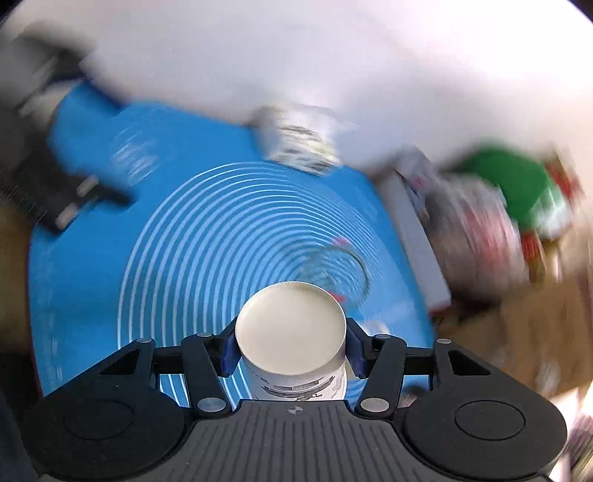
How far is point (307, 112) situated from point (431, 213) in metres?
0.408

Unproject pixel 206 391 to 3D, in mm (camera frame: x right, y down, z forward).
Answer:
(-23, 34, 62)

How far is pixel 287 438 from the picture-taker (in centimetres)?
4.7

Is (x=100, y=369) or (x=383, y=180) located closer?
(x=100, y=369)

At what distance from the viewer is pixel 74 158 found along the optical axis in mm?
189

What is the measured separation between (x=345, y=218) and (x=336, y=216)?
0.090 feet

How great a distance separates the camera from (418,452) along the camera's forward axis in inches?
1.59

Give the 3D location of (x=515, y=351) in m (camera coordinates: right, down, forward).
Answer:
(0.450, 0.188, 0.412)

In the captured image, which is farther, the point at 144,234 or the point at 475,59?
the point at 475,59

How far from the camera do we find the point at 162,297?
21.4 centimetres

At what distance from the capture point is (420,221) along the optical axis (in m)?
0.602

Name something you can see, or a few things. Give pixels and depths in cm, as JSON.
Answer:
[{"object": "white paper cup", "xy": [291, 330], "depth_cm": 11.1}, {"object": "blue mat", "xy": [93, 278], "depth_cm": 17.5}]

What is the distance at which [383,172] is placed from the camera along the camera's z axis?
683mm

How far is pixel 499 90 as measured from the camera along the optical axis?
0.439 meters

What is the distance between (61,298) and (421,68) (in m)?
0.594

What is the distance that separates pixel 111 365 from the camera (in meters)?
0.068

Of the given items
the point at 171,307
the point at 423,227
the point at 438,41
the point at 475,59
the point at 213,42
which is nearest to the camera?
the point at 171,307

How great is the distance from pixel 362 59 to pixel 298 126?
158mm
